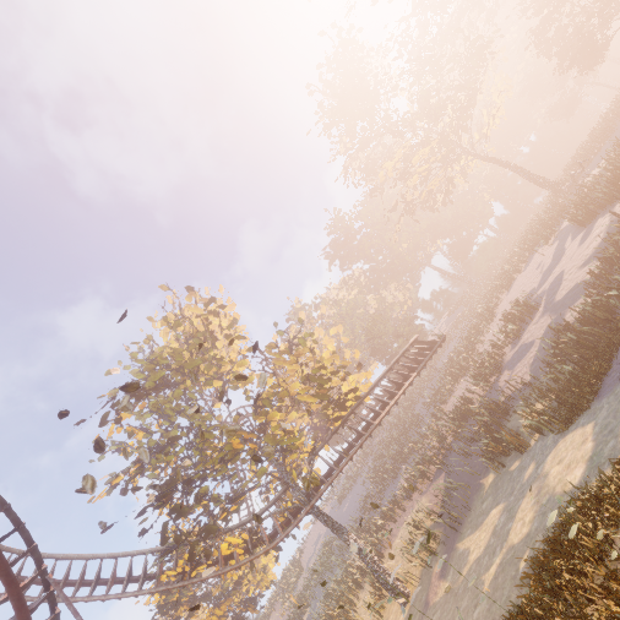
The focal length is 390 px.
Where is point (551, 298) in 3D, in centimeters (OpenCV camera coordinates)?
(1460, -62, 2350)

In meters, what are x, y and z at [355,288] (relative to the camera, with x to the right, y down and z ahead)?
(8.82, -3.79, 74.77)

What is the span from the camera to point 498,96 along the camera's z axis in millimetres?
39224

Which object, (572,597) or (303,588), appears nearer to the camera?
(572,597)

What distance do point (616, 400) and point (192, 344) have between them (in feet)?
61.0

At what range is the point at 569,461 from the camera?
10.6 metres

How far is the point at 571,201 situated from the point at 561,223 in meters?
2.03

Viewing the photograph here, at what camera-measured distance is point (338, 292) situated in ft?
232

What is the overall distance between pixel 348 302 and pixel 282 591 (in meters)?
45.4

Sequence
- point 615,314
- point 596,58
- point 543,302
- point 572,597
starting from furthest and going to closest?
1. point 596,58
2. point 543,302
3. point 615,314
4. point 572,597

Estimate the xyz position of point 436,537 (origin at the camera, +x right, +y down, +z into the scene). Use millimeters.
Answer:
(6117, 10980, 18121)

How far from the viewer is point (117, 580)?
837 inches

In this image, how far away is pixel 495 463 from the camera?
708 inches

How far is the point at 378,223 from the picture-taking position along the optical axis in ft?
261

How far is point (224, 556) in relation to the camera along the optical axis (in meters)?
21.2

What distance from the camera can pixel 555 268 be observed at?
2642cm

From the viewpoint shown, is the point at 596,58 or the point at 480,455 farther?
the point at 596,58

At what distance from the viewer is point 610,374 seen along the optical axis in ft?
38.7

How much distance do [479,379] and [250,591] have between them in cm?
3214

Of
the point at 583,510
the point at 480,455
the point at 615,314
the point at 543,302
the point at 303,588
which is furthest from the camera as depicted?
the point at 303,588

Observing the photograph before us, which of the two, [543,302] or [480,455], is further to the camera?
[543,302]

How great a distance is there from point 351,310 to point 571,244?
151 feet

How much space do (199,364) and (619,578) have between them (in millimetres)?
20169
